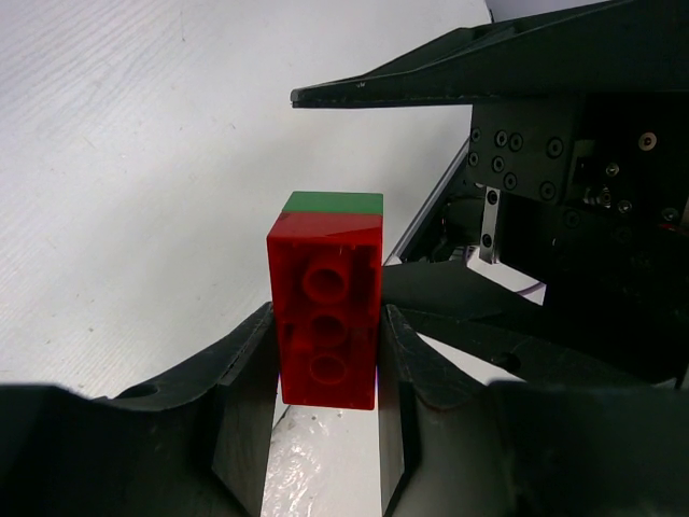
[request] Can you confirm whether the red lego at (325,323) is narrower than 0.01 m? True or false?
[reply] false
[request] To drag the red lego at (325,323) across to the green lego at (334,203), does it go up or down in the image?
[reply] up
